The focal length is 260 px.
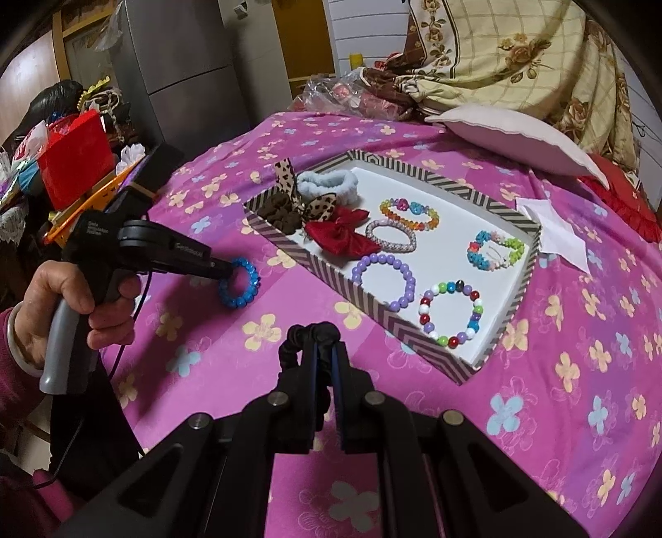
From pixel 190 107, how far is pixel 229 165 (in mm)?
875

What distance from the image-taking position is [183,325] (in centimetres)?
24.9

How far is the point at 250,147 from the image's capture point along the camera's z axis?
614 mm

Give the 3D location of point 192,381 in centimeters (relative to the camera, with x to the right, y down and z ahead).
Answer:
(-11.9, 9.3, 20.4)

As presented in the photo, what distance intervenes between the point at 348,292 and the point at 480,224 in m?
0.213

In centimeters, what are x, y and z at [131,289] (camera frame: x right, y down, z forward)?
(-14.9, 0.5, 16.1)

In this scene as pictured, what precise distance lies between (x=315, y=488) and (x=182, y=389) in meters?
0.149

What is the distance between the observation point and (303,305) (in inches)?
9.64

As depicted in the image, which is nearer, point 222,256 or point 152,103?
point 222,256

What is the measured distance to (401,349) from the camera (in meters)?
0.199

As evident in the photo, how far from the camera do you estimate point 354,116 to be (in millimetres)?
753

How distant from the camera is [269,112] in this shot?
1457 millimetres

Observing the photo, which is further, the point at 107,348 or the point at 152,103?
the point at 152,103

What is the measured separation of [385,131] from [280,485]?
0.713 m

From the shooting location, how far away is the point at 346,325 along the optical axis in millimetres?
223

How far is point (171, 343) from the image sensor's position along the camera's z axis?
0.774 ft

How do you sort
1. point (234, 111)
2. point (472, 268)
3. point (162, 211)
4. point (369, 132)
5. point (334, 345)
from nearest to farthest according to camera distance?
point (334, 345) < point (472, 268) < point (162, 211) < point (369, 132) < point (234, 111)

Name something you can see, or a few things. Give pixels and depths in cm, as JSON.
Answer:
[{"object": "black scrunchie", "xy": [326, 332], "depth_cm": 13.0}]
